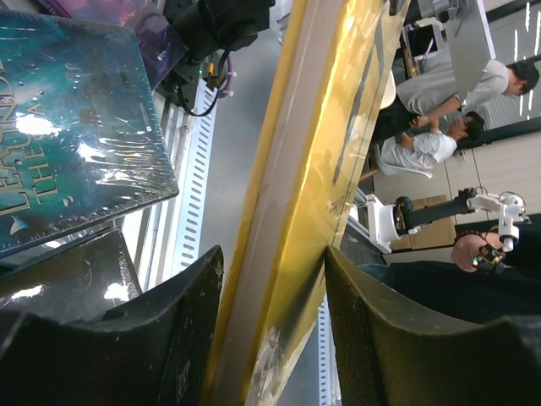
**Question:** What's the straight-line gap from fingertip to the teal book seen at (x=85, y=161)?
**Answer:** 0.179 m

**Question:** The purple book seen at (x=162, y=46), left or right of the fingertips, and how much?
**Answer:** left by 0.127 m

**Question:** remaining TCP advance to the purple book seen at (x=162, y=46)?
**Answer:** 0.298 m

